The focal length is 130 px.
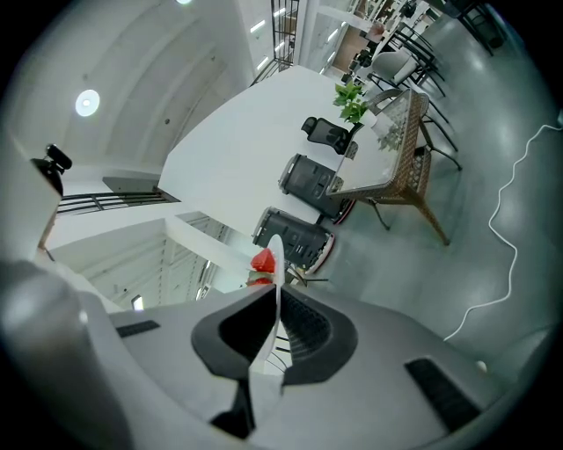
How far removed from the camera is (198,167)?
7.638 feet

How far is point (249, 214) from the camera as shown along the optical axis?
2.47m

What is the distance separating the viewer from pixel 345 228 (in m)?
1.66

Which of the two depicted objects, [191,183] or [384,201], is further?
[191,183]

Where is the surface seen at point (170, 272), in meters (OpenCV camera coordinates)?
(-2.504, 1.124, 2.400)

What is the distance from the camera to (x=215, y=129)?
7.194ft

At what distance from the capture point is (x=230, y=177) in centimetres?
235.4

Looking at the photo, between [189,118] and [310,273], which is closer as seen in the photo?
[310,273]

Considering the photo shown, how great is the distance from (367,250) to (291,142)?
212.7 centimetres

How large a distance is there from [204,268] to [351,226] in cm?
513.1

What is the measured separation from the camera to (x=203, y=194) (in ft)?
7.97

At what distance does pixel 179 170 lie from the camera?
2.34 m

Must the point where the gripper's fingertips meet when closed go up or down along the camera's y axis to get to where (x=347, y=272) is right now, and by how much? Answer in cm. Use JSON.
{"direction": "down", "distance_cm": 46.3}

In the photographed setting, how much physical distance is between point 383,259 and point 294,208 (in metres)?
1.70

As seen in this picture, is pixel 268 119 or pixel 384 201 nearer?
pixel 384 201

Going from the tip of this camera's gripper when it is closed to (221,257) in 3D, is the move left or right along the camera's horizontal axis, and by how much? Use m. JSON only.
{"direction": "left", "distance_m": 0.799}

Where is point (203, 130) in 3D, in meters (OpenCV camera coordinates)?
(-1.591, -1.907, 2.193)

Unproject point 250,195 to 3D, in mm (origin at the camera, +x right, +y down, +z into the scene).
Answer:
(-564, -503, 2399)

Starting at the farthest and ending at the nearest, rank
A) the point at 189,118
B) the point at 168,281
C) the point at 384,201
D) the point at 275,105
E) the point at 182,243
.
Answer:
the point at 189,118
the point at 168,281
the point at 275,105
the point at 182,243
the point at 384,201

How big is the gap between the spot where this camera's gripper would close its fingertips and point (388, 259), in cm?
116.7

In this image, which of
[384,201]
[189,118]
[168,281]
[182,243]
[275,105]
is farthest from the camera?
[189,118]

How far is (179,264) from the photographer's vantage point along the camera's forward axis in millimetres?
2778

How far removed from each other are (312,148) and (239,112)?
5.341 ft

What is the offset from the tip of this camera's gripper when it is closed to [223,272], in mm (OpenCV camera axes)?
(-2297, 1993, 4858)

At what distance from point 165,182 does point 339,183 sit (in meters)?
3.43

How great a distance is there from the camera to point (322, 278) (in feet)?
5.28

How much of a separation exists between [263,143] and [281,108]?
2.732 ft
